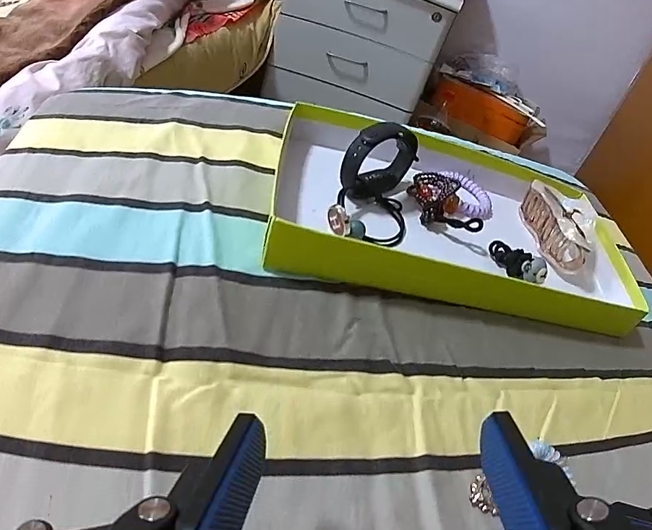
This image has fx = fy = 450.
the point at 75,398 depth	16.3 cm
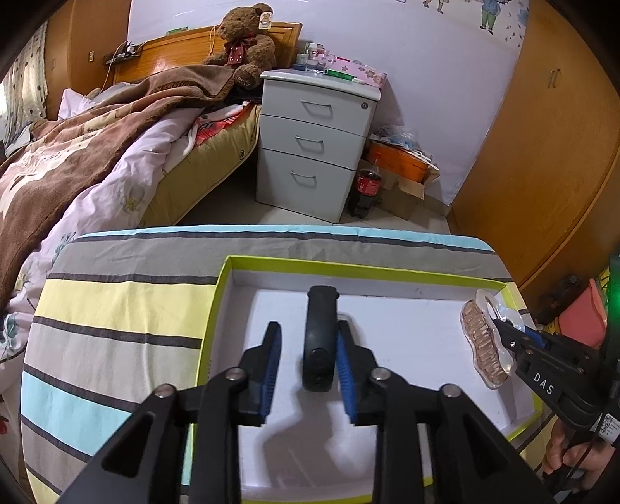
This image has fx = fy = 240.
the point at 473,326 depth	16.8 cm
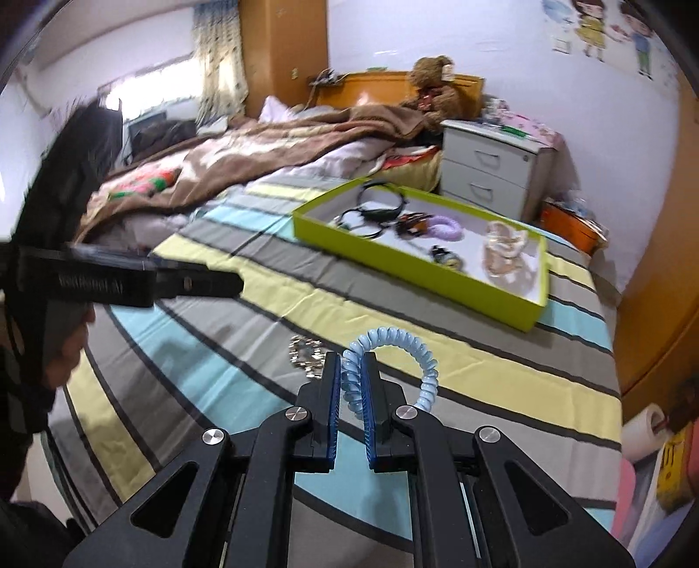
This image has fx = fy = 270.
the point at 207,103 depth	187.2 cm
